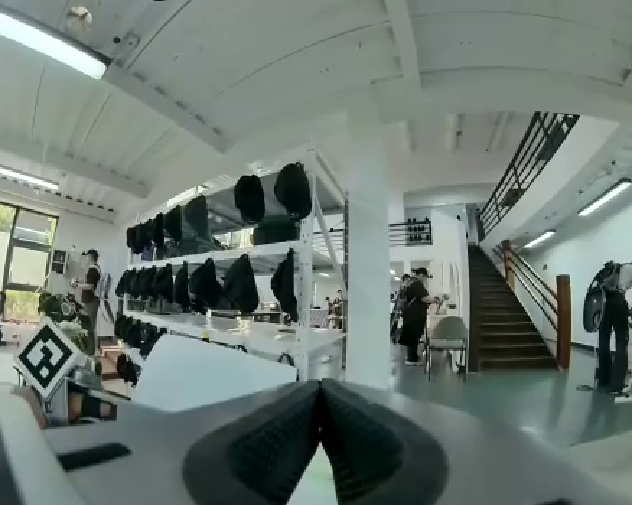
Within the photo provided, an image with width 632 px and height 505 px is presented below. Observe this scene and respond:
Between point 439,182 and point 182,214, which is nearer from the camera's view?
point 182,214

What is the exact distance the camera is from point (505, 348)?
2.181 meters

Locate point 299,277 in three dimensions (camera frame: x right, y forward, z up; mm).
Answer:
(-64, 829, -96)

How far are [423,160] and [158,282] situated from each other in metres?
6.899

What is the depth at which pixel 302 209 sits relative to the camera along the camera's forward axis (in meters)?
0.875

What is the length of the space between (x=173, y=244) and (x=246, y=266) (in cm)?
105.4

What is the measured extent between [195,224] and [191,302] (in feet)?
1.475

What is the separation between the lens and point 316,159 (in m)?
0.978

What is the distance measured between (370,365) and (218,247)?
1.339 m

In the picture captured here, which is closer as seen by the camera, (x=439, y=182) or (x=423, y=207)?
(x=439, y=182)

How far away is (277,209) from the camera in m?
1.287

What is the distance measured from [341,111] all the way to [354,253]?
1.174 metres

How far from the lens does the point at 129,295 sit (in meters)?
1.617

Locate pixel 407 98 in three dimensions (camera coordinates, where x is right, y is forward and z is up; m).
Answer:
(0.660, 1.382, 1.148)

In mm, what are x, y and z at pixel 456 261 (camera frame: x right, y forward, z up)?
(1918, 2660, -96)

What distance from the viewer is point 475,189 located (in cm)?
565.4

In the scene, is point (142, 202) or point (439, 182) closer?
point (142, 202)

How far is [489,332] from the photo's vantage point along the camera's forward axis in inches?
98.54

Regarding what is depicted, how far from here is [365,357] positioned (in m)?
1.091

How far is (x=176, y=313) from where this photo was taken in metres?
1.667

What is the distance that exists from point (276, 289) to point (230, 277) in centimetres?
23.5

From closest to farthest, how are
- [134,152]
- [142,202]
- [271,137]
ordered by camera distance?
1. [271,137]
2. [134,152]
3. [142,202]

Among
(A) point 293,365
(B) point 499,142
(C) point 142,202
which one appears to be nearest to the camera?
(A) point 293,365
